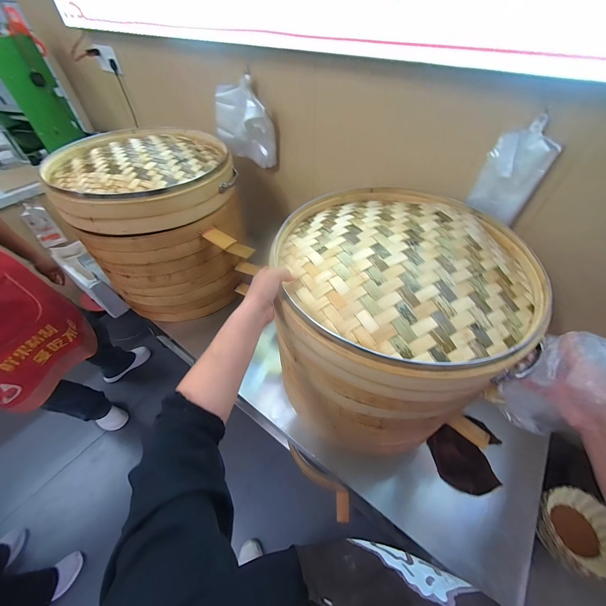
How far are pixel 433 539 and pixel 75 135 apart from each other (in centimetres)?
249.3

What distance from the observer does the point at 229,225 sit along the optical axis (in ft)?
2.862

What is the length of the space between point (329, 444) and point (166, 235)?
729 mm

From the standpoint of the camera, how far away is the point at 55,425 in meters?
1.423

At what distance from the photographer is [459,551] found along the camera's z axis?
652mm

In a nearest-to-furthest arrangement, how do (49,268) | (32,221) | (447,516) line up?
(447,516), (49,268), (32,221)

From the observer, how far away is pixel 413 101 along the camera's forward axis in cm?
61.4

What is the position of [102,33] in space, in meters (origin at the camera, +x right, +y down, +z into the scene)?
(-0.830, -1.115, 1.131)

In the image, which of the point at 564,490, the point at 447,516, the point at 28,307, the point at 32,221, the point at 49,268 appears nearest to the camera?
the point at 447,516

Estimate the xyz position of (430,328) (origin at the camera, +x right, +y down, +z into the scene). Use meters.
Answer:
(0.198, 0.039, 0.423)

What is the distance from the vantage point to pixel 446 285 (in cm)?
45.6

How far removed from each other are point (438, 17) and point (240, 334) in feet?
2.067

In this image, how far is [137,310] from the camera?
99.7cm

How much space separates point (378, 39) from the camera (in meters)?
0.546

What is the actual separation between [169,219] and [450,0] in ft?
2.370

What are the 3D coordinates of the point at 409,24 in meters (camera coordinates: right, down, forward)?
(0.194, -0.505, 0.495)

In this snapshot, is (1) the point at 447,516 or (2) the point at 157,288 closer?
(1) the point at 447,516

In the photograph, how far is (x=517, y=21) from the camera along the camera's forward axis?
1.384ft

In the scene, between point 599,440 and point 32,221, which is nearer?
point 599,440

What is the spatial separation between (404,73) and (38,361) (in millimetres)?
1430

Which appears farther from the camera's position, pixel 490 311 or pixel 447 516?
pixel 447 516

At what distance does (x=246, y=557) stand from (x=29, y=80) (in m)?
2.465

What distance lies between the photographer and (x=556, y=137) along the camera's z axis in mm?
519
